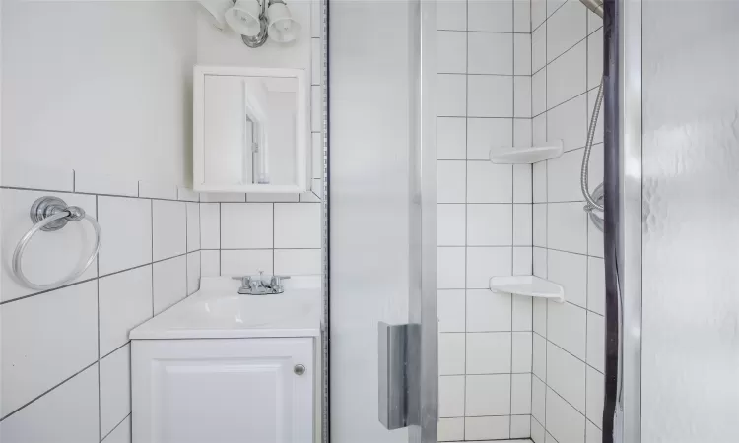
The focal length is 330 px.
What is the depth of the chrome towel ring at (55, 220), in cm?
62.3
